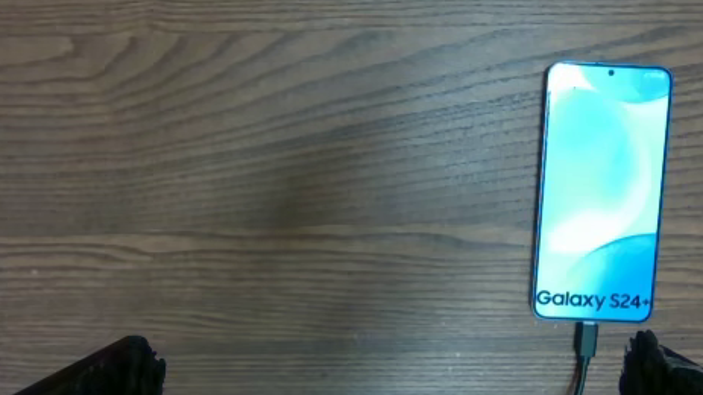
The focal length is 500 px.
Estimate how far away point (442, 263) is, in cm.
31.1
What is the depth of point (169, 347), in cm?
31.4
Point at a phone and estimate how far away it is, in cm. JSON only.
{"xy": [606, 99], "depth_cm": 29.5}
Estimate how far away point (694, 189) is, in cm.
30.8
